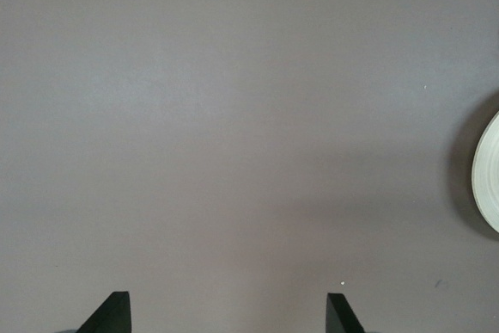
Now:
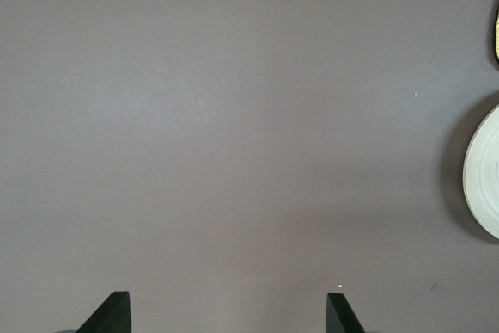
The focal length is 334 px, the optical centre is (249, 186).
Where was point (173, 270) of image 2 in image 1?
[172, 266]
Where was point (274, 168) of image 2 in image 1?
[277, 162]
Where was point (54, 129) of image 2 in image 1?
[49, 120]
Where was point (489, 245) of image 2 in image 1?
[496, 243]
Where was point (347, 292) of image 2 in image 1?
[348, 290]
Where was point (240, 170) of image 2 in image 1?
[241, 164]
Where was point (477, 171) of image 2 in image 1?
[487, 168]
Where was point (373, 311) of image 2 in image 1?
[375, 309]
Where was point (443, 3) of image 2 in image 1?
out of view
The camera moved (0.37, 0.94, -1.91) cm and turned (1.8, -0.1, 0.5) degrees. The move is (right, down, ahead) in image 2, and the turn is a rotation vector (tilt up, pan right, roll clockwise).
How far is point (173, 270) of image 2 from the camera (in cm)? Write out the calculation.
Same point in image 1: (172, 266)
Lens distortion: small
Without the rotation = (172, 266) rotated by (-1.8, 0.1, -0.5) degrees = (173, 278)
Disparity in y = 278 − 270 = 8 px, too small to triangulate
Depth ≈ 67.6 cm
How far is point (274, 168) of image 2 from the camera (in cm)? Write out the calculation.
Same point in image 1: (277, 162)
Lens distortion: small
Without the rotation = (277, 162) rotated by (-1.8, 0.1, -0.5) degrees = (277, 172)
Disparity in y = 172 − 168 = 4 px, too small to triangulate
Depth ≈ 63.4 cm
